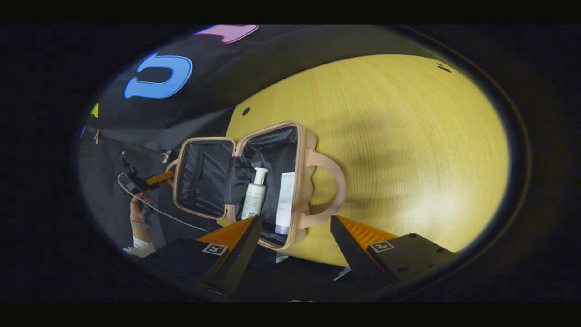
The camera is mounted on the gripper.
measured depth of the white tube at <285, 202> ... 11 in
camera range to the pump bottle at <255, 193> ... 13 in
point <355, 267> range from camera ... 3 in
